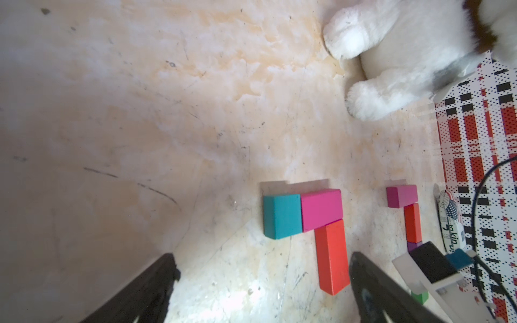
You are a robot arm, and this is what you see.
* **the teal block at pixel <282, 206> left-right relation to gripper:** right
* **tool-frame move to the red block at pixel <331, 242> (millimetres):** right by 67; down by 54; forward by 57
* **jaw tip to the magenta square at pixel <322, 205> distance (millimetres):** 92
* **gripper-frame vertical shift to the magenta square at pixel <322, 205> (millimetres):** down by 23
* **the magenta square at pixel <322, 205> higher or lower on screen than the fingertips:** higher
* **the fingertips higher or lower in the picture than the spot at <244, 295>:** higher
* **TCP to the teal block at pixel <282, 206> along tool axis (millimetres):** 47
